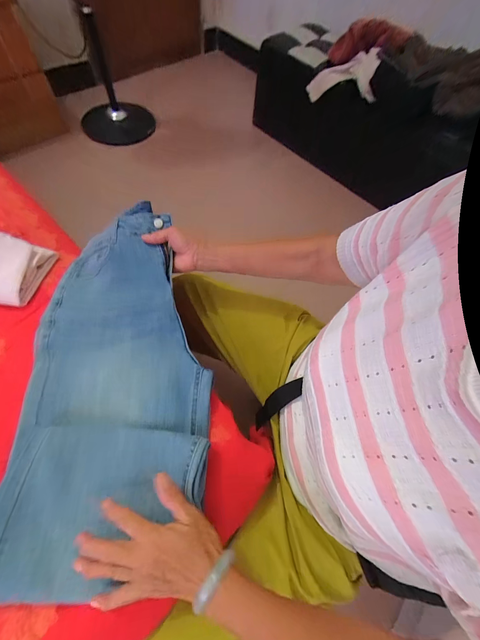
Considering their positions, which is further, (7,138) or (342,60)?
(7,138)

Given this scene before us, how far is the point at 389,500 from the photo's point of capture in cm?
20.3

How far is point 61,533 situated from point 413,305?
47.2cm

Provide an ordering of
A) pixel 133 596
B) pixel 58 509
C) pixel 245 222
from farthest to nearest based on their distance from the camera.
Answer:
pixel 245 222 > pixel 58 509 > pixel 133 596

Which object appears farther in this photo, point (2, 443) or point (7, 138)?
point (7, 138)

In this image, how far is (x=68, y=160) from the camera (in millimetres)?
1390

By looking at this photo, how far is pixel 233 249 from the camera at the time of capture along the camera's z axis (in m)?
0.49

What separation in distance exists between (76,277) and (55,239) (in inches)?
5.55

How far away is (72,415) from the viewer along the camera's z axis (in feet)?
1.29

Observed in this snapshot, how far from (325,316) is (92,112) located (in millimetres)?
1718

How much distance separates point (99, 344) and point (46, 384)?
0.308 ft

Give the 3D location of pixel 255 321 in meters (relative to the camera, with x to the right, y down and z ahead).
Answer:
(0.031, 0.004, 0.535)

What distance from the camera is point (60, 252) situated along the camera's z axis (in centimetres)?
55.2

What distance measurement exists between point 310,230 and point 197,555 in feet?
6.33

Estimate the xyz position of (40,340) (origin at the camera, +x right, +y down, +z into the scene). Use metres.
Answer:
(-0.333, 0.035, 0.435)

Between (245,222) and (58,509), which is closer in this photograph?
(58,509)

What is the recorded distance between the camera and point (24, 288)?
472mm

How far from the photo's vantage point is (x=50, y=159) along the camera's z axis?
4.498ft

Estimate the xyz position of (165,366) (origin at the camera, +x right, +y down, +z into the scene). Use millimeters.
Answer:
(-125, 78, 437)

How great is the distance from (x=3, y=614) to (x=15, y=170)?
1.82 meters

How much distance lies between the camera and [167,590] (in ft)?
0.93

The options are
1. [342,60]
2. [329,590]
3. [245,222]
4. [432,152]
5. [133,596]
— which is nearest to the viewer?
[133,596]

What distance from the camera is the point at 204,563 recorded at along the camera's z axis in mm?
276
